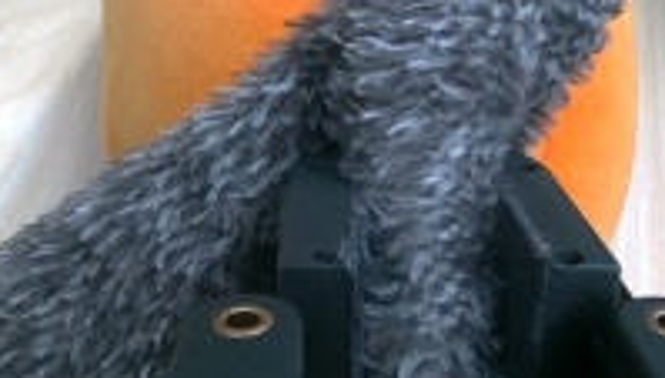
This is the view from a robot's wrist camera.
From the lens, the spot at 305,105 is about 3.9 inches away.
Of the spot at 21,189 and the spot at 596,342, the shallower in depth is the spot at 596,342.
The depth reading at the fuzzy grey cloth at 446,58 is 3.6 inches.
